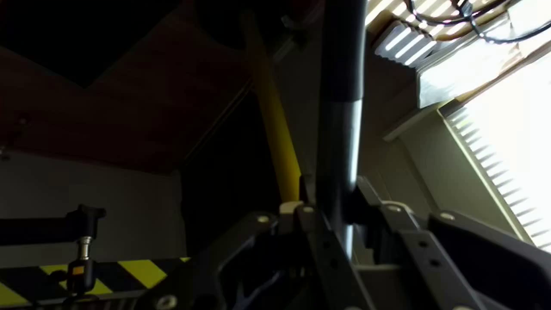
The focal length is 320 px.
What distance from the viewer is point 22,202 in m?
1.34

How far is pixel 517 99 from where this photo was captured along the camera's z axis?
0.73 meters

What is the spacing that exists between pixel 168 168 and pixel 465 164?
1.43m

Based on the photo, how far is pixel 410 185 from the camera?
2.879ft

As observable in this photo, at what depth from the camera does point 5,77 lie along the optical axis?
105.4 centimetres

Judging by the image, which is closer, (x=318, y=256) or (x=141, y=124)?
(x=318, y=256)

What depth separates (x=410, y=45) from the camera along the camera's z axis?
1.746ft

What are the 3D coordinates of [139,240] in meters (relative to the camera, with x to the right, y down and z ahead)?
(-0.686, 0.415, 1.575)

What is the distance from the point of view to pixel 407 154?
896 mm

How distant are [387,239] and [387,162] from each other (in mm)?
861

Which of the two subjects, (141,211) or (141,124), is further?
(141,211)

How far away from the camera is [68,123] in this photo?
130.1 cm

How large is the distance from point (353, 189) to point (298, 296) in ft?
0.23

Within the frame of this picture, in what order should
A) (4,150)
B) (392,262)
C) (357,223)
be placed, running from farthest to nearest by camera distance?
(4,150), (357,223), (392,262)

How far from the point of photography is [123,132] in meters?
1.42

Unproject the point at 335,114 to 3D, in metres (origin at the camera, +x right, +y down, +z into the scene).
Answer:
(0.025, -0.018, 0.135)

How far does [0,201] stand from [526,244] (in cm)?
170.7

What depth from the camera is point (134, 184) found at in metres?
1.69

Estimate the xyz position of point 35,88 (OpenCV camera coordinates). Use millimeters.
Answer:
(-860, -241, 1123)

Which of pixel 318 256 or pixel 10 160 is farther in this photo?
pixel 10 160

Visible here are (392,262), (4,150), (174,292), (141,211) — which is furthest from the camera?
(141,211)

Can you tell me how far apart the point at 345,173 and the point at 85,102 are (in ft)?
4.44

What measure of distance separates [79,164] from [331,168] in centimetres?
173.3
